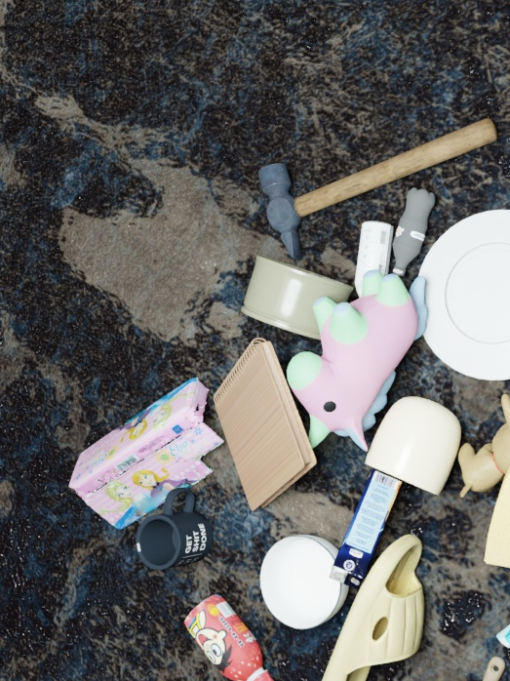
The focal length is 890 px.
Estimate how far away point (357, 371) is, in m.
1.017
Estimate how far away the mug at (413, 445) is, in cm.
107.3
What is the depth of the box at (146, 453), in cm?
125.3
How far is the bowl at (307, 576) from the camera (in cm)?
112.3
